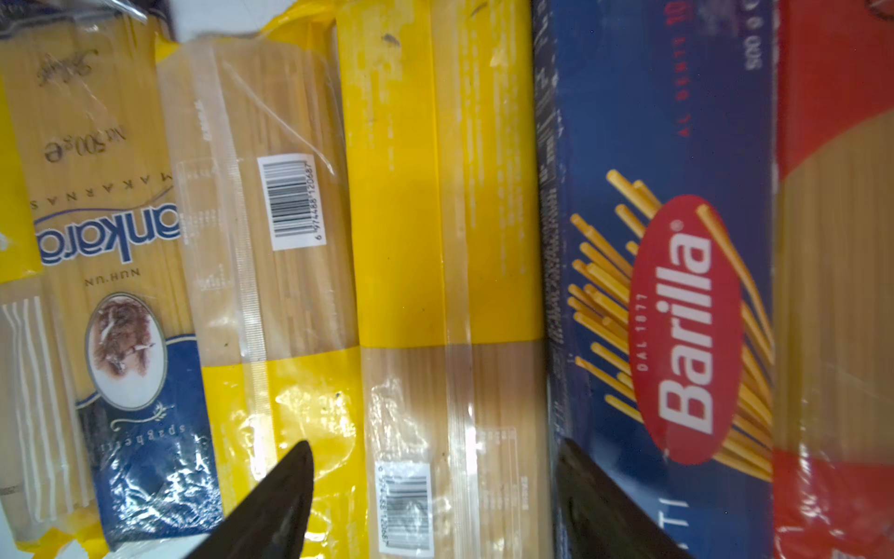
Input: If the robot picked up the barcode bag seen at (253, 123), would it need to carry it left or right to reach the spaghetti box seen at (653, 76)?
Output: right
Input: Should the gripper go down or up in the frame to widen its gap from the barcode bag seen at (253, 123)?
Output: down
